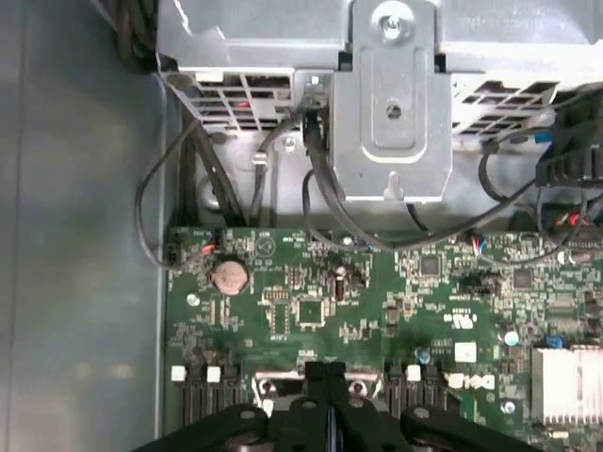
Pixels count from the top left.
| relative depth the spot at pixel (382, 201) wrt the spot at pixel (119, 180) | 7.1 centimetres |
| the spot at pixel (560, 62)/the spot at pixel (469, 303) farther from lens | the spot at pixel (469, 303) |
| the spot at pixel (324, 360) observed depth | 23.0 centimetres |
| 3D distance between the spot at pixel (119, 180) and the spot at pixel (148, 296) | 7.0 centimetres |
